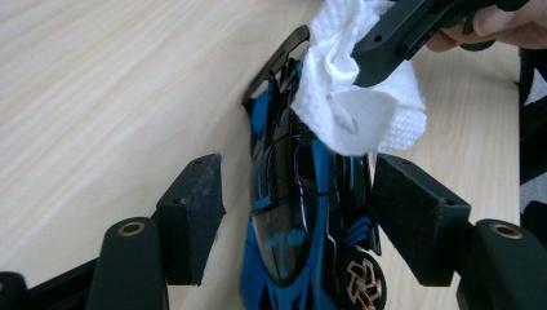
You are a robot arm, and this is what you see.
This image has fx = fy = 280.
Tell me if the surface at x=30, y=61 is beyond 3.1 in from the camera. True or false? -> True
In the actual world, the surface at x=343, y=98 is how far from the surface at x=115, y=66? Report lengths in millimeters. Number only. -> 151
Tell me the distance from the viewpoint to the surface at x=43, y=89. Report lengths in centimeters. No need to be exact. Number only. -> 16
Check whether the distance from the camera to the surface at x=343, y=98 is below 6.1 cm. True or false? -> False
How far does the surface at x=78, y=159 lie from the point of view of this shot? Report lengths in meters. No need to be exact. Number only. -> 0.15
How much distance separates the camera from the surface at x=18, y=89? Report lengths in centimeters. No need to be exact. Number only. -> 16
